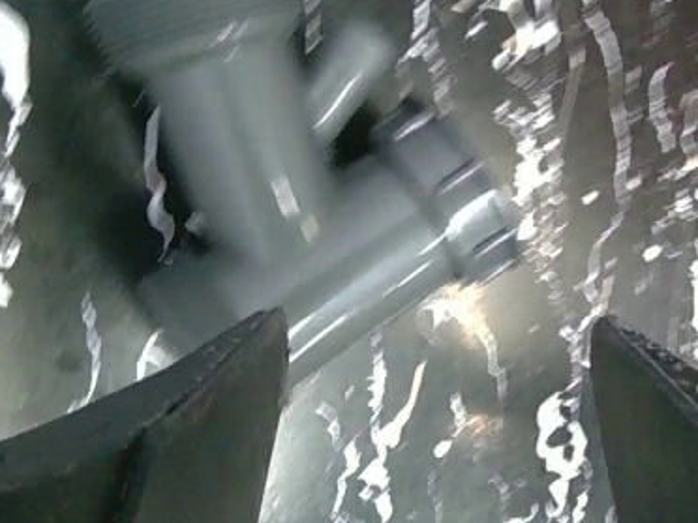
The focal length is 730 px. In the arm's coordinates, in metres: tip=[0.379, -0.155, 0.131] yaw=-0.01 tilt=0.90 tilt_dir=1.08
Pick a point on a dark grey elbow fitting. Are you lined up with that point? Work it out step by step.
Dark grey elbow fitting: pixel (349, 246)
Going straight down, the gripper lands at: (309, 276)
Gap right in the image: about 0.011 m
Gap up in the image: about 0.009 m
Image right, in the arm's axes = (cos(yaw), sin(yaw)) = (cos(-0.01), sin(-0.01)) = (1.000, -0.010)
Image up, in the arm's axes = (-sin(yaw), cos(yaw)) = (0.010, 1.000)
Move = gap right * image right + gap up * image up = 0.011 * (1.000, -0.010) + 0.009 * (0.010, 1.000) = (0.011, 0.009) m
Goal = tip + move = (0.379, -0.155) + (0.011, 0.009) = (0.390, -0.146) m
Distance to move = sqrt(0.011^2 + 0.009^2) = 0.014 m
Lined up (within 0.02 m)? 0.014 < 0.02, so yes
